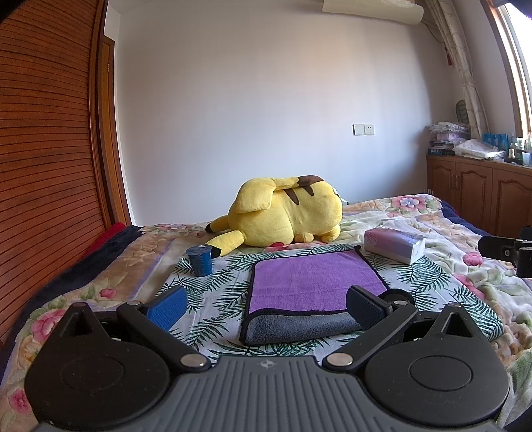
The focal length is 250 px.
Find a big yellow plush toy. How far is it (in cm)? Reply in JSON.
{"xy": [300, 209], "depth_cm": 81.3}
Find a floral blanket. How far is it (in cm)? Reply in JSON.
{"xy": [141, 270], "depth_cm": 65.5}
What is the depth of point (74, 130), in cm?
64.0
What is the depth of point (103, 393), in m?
0.039
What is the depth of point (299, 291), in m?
0.501
